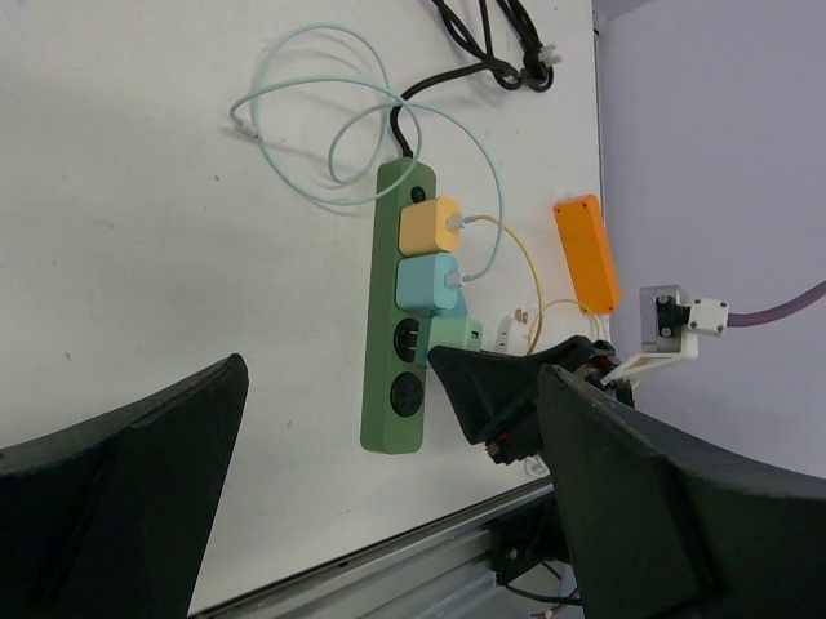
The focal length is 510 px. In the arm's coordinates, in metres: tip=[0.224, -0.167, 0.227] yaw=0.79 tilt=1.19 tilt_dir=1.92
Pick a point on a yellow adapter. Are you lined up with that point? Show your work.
Yellow adapter: at (426, 232)
Going straight down, the gripper lands at: (135, 369)
Offset right in the image ≈ 0.178 m
Offset up in the image ≈ 0.109 m
Image right, in the arm's axes = (cos(yaw), sin(yaw)) = (cos(0.79), sin(0.79)) = (0.704, 0.710)
Image up, in the arm's axes = (-sin(yaw), cos(yaw)) = (-0.710, 0.704)
Move = offset right × image right + offset up × image up = 0.178 × (0.704, 0.710) + 0.109 × (-0.710, 0.704) = (0.048, 0.203) m
New position = tip + move = (0.224, -0.167) + (0.048, 0.203) = (0.272, 0.036) m
Length of the move = √(0.048² + 0.203²) = 0.209 m
Lined up (within 0.02 m)? 0.209 ≥ 0.02, so no
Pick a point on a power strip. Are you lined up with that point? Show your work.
Power strip: at (394, 379)
Going straight down, the gripper lands at: (135, 369)
Offset right in the image ≈ 0.183 m
Offset up in the image ≈ -0.004 m
Image right, in the arm's axes = (cos(yaw), sin(yaw)) = (cos(0.79), sin(0.79)) = (0.704, 0.710)
Image up, in the arm's axes = (-sin(yaw), cos(yaw)) = (-0.710, 0.704)
Move = offset right × image right + offset up × image up = 0.183 × (0.704, 0.710) + (-0.004) × (-0.710, 0.704) = (0.132, 0.127) m
New position = tip + move = (0.224, -0.167) + (0.132, 0.127) = (0.356, -0.040) m
Length of the move = √(0.132² + 0.127²) = 0.183 m
Lined up (within 0.02 m)? 0.183 ≥ 0.02, so no
